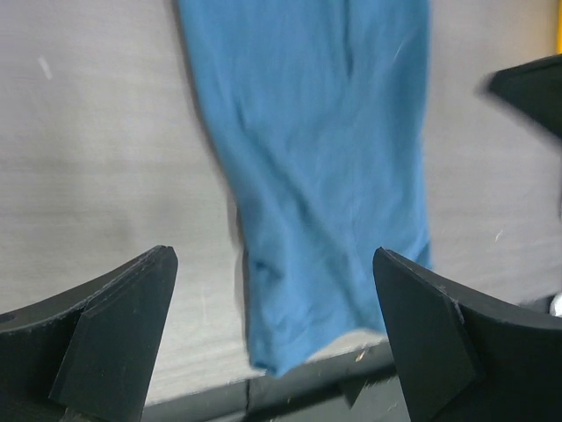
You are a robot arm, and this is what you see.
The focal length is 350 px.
far object point 370,275 vs point 68,285: Point 370,275.
point 126,40 distance to camera: 21.4 centimeters.
depth reading for point 265,357: 25.9 centimeters.
point 140,136 depth (from camera): 22.2 centimeters.
